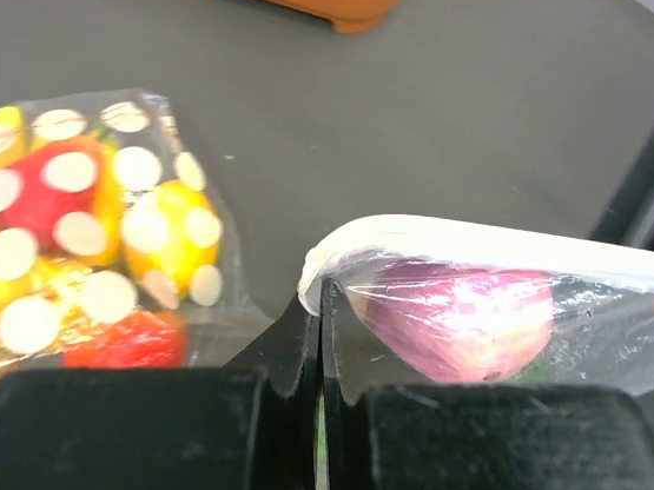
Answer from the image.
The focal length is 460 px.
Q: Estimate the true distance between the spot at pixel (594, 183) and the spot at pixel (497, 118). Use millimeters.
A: 118 millimeters
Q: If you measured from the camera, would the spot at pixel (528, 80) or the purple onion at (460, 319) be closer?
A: the purple onion at (460, 319)
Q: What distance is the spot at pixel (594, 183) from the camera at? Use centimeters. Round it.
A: 47 centimeters
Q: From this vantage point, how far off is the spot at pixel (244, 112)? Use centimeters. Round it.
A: 42 centimeters
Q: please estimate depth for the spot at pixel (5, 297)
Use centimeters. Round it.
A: 24 centimeters
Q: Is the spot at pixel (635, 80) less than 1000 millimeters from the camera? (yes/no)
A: yes
